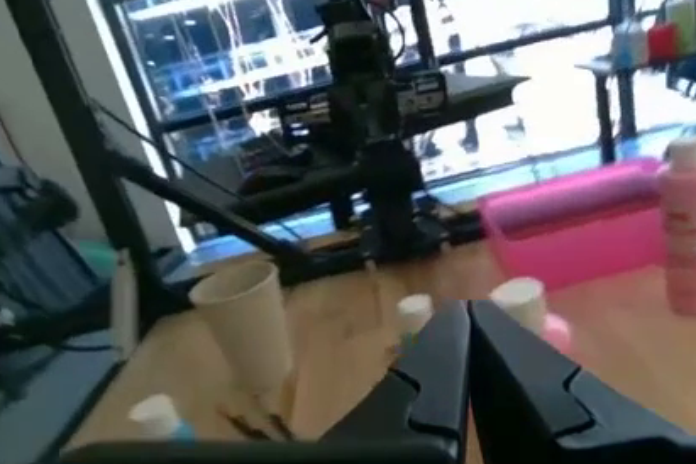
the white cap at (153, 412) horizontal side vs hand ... Left.
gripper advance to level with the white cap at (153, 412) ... 20.3 cm.
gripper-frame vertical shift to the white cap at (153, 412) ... 19.0 cm down.
